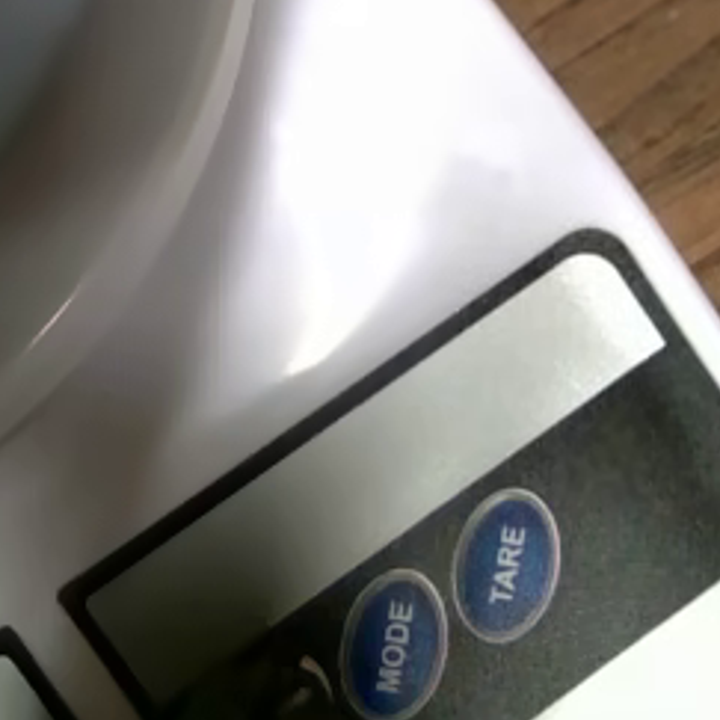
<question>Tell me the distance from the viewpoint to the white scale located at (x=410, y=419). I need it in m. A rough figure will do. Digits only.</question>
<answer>0.10</answer>
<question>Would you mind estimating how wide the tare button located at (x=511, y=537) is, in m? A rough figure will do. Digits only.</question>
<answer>0.01</answer>
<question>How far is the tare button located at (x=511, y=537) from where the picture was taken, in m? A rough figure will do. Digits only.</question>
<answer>0.10</answer>
